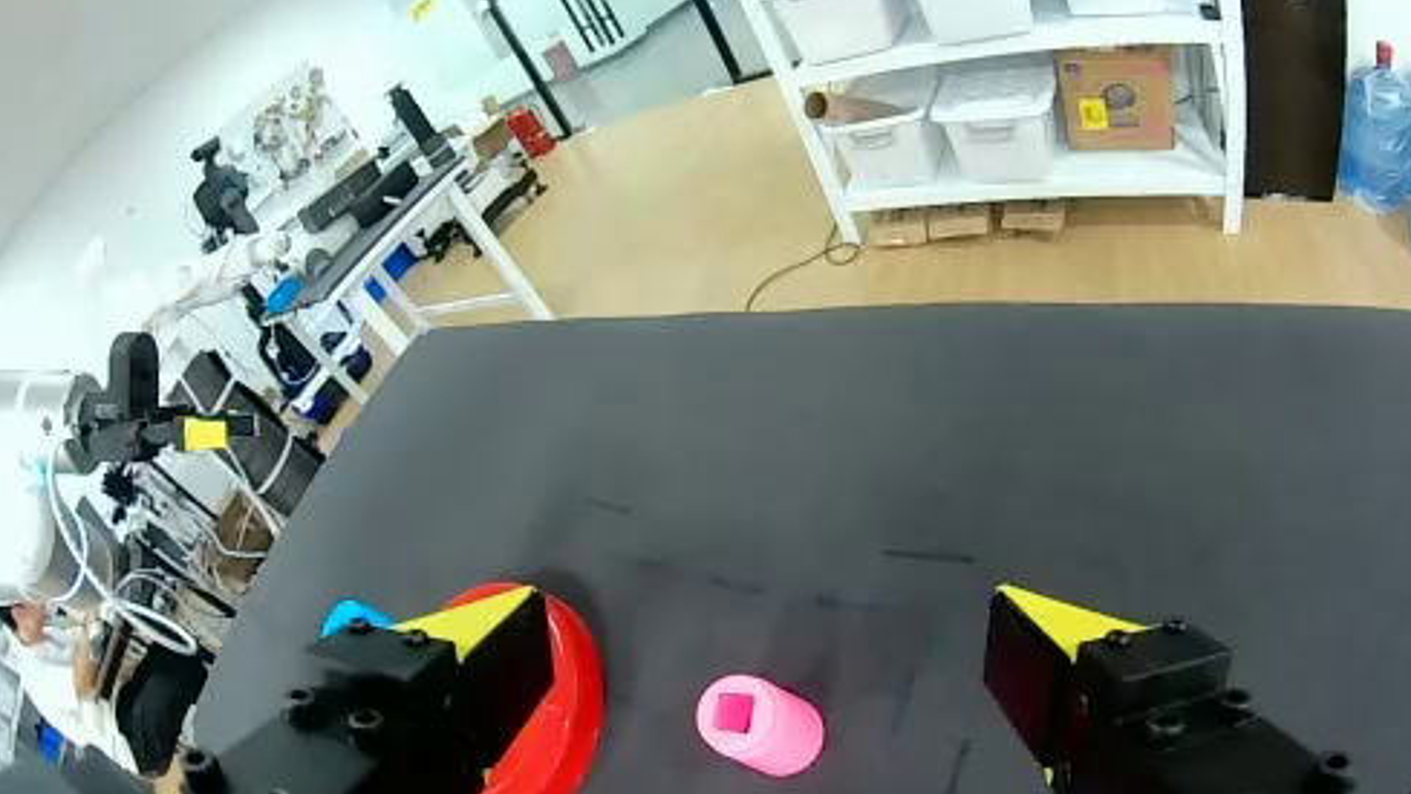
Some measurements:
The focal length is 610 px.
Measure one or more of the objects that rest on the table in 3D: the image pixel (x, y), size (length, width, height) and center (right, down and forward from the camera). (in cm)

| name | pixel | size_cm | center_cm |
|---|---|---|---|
| pink cylinder | [754, 723] | [3.6, 3.5, 5.4] | [2.2, 14.5, 23.4] |

